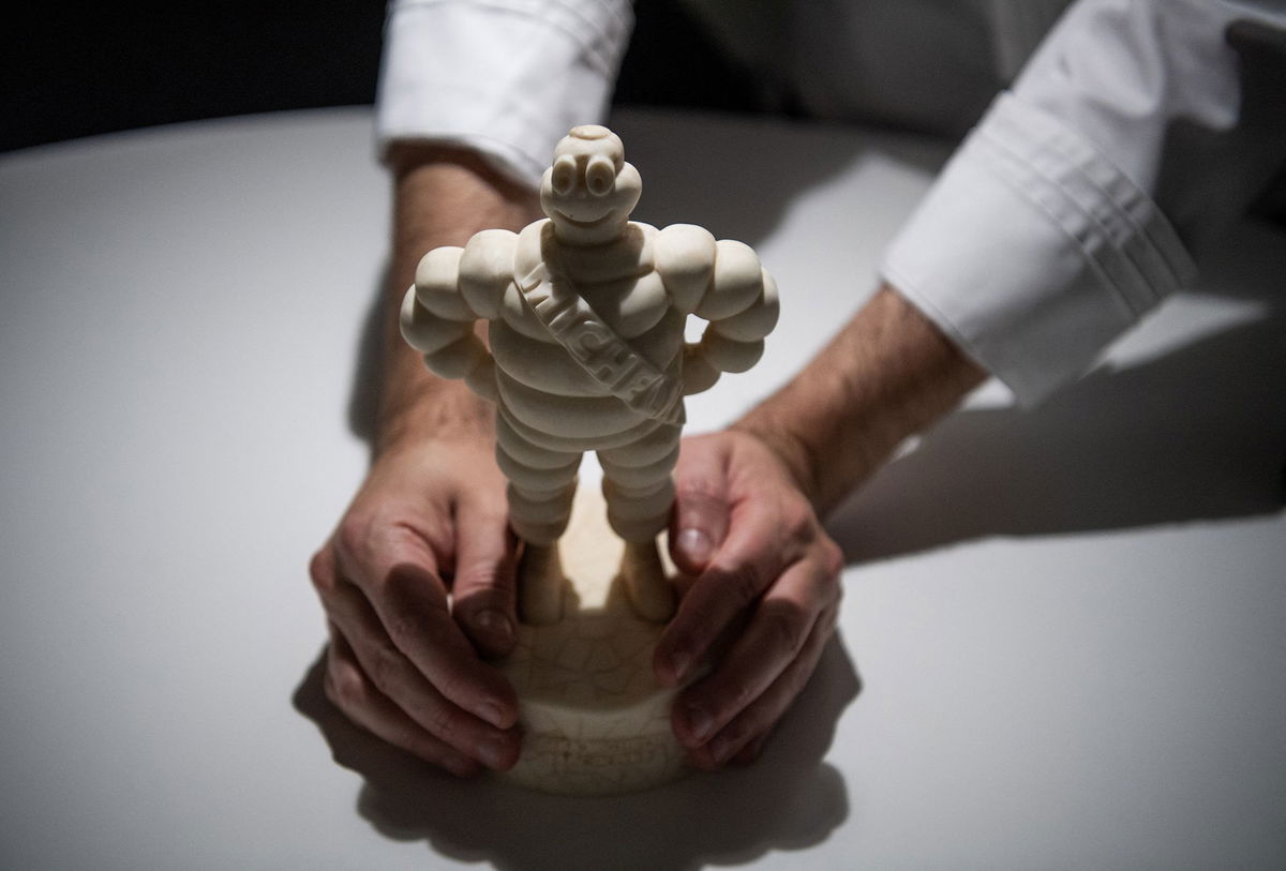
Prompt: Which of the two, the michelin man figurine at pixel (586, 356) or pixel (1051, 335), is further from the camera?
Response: pixel (1051, 335)

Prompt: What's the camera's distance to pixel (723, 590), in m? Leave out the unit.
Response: 0.90

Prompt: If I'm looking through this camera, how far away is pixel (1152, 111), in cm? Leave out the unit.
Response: 103

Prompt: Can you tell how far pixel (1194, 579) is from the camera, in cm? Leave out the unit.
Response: 102

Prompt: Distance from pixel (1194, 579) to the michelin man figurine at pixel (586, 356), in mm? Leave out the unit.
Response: 424

